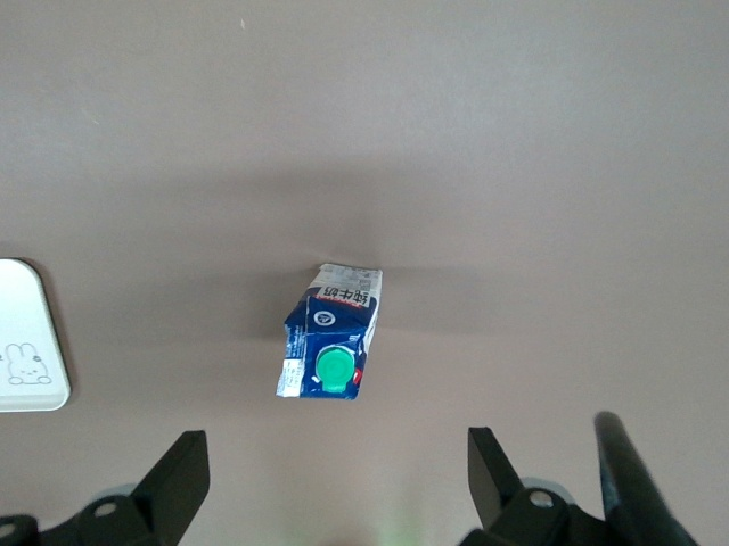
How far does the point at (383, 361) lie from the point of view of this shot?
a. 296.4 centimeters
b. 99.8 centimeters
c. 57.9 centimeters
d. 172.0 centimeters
c
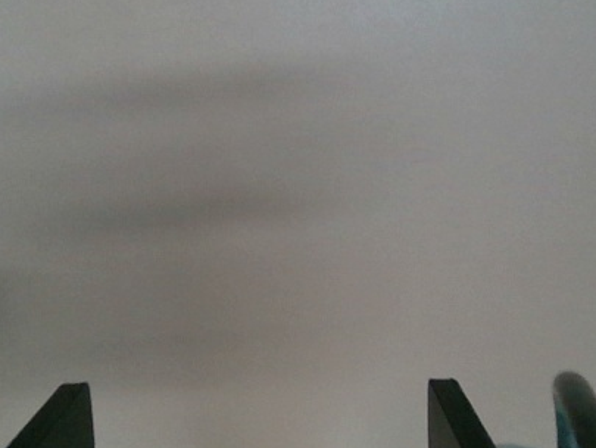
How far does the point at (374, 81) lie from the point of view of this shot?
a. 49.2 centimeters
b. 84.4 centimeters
a
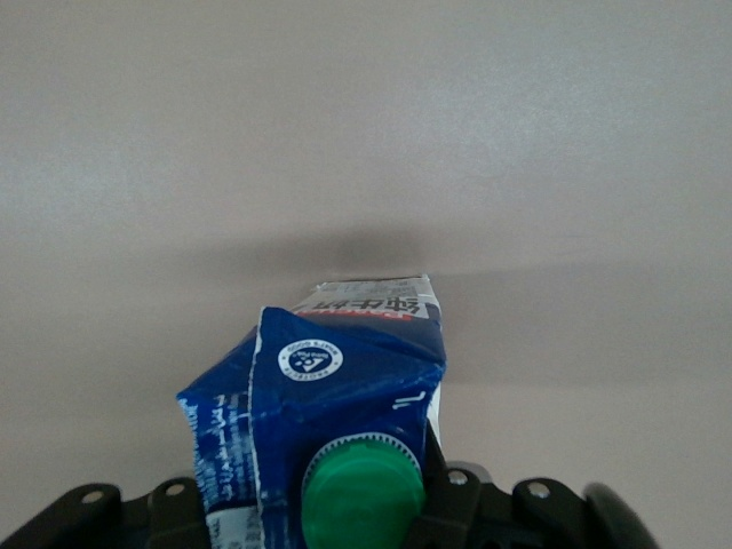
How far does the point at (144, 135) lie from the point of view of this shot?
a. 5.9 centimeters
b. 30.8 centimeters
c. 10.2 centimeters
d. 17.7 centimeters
b
